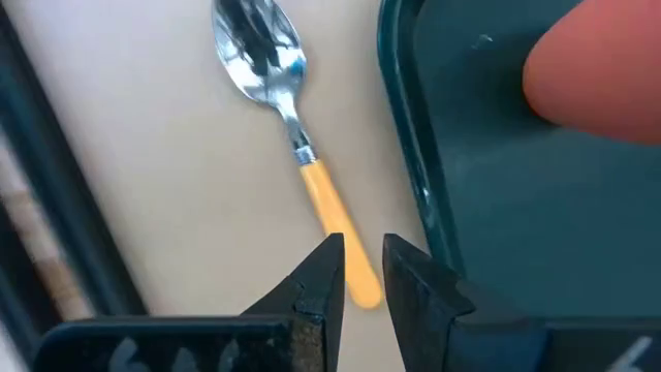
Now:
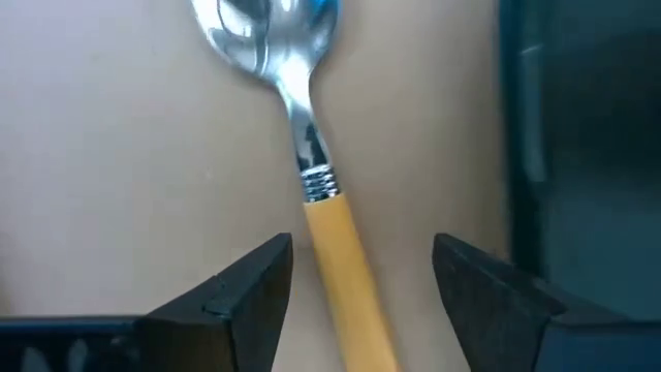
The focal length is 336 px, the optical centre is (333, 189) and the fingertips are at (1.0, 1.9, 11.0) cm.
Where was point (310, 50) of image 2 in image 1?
[295, 88]
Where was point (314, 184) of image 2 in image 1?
[303, 156]
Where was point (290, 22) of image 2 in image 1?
[280, 74]
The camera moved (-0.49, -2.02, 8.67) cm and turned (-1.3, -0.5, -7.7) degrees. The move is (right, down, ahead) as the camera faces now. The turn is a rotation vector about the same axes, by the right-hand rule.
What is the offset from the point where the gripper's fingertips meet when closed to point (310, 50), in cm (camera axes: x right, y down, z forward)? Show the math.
Same point in image 1: (295, 88)
Lens distortion: small
With the camera's turn undone = (295, 88) rotated by (1.3, 0.5, 7.7) degrees = (312, 76)
Disparity in y = 76 − 50 = 26 px
Pixels from centre = 76 − 189 = -113 px
Depth = (focal length × move down − pixels from centre × move ahead) / disparity = (336 × (-2.02) − (-113) × 8.67) / 26 = (-678.72 − (-979.71)) / 26 = 300.99 / 26 = 11.6 cm
Right of the camera = (x − centre x) × depth / focal length = (310 − 333) × 11.6 / 336 = -0.8 cm
Down from the camera = (y − centre y) × depth / focal length = (50 − 189) × 11.6 / 336 = -4.8 cm
From the fingertips = (right, down, depth) − fingertips = (-0.8, -4.8, 11.6) − (1.0, 1.9, 11.0) = (-1.8, -6.7, 0.6) cm
Between the fingers? no
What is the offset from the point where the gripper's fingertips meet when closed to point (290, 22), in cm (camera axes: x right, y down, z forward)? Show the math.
Same point in image 1: (280, 74)
Lens distortion: small
With the camera's turn undone = (280, 74) rotated by (1.3, 0.5, 7.7) degrees = (299, 60)
Disparity in y = 60 − 22 = 38 px
Pixels from centre = 60 − 189 = -129 px
Depth = (focal length × move down − pixels from centre × move ahead) / disparity = (336 × (-2.02) − (-129) × 8.67) / 38 = (-678.72 − (-1118.43)) / 38 = 439.71 / 38 = 11.6 cm
Right of the camera = (x − centre x) × depth / focal length = (290 − 333) × 11.6 / 336 = -1.5 cm
Down from the camera = (y − centre y) × depth / focal length = (22 − 189) × 11.6 / 336 = -5.8 cm
From the fingertips = (right, down, depth) − fingertips = (-1.5, -5.8, 11.6) − (1.0, 1.9, 11.0) = (-2.5, -7.7, 0.6) cm
Between the fingers? no
